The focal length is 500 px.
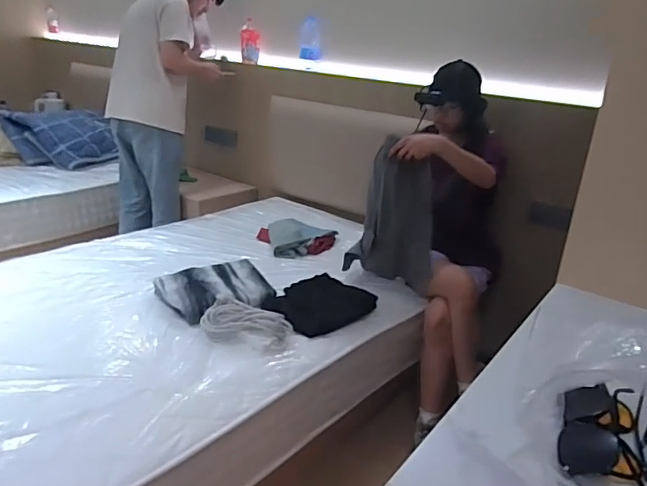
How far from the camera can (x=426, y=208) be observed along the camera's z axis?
1575 millimetres

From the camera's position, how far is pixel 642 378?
56.0cm

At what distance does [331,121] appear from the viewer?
256.0cm

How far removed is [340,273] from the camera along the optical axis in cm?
185.7

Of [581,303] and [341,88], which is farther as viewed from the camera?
[341,88]

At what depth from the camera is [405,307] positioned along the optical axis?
66.96 inches

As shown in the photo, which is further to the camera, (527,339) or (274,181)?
(274,181)

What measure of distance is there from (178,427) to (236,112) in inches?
82.53

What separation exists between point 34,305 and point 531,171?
1714mm

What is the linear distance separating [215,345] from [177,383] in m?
0.180

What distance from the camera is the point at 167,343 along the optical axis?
4.546ft

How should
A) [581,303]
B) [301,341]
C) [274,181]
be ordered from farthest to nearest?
[274,181], [301,341], [581,303]

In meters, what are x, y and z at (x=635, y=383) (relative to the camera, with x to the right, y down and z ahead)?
(0.368, 0.165, 0.559)

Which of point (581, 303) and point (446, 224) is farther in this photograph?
point (446, 224)

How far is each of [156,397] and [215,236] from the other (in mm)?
1005

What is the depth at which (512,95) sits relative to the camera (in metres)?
1.714

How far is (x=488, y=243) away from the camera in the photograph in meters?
2.028

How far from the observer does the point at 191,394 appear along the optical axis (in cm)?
116.0

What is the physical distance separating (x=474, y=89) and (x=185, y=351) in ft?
4.106

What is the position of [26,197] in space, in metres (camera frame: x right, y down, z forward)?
(-1.385, -0.211, 2.468)

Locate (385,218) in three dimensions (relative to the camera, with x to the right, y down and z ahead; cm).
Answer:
(20.4, -7.9, 160.4)

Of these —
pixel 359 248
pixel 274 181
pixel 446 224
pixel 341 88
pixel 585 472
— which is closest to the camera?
pixel 585 472

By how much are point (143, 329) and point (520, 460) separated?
47.48 inches
